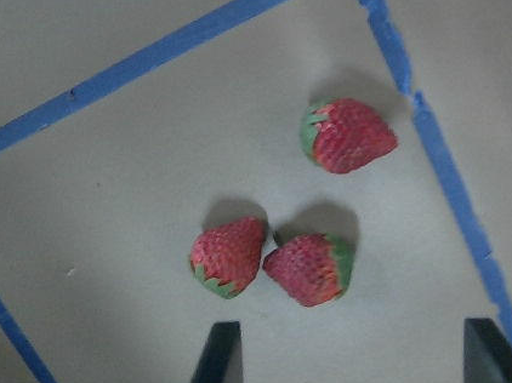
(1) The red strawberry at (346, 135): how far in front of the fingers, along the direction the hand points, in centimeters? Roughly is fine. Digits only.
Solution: 7
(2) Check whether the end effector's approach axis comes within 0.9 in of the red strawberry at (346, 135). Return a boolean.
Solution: false
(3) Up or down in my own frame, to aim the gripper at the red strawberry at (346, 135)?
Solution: up
